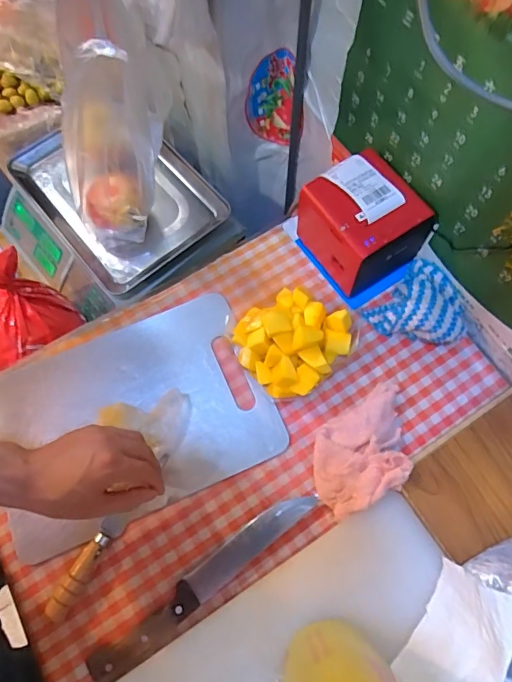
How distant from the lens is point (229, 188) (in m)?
0.900

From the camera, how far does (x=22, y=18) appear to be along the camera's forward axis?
1.127 metres

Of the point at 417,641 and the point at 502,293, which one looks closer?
the point at 417,641

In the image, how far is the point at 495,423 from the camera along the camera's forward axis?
54.3cm

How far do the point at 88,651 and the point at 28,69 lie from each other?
135.1cm

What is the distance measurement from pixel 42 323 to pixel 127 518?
0.987 feet

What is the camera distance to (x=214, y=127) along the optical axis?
2.591 ft

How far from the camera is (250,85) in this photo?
0.678 meters

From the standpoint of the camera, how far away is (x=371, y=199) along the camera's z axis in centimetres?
54.5

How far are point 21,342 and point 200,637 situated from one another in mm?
442

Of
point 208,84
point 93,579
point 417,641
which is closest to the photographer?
point 417,641

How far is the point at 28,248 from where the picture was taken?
83.8cm

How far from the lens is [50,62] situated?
1.230 m

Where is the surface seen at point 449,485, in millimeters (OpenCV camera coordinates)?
(213, 160, 515)

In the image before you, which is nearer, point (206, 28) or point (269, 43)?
point (206, 28)

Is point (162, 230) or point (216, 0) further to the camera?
point (162, 230)

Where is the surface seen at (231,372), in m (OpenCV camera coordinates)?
(-0.031, 0.040, 0.606)

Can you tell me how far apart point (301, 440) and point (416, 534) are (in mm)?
162

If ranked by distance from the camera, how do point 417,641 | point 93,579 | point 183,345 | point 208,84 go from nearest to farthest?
point 417,641, point 93,579, point 183,345, point 208,84

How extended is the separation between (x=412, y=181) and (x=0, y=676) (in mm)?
745

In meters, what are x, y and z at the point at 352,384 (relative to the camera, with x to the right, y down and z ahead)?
(0.123, 0.055, 0.601)

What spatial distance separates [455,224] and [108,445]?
0.458m

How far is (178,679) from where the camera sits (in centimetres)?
47.3
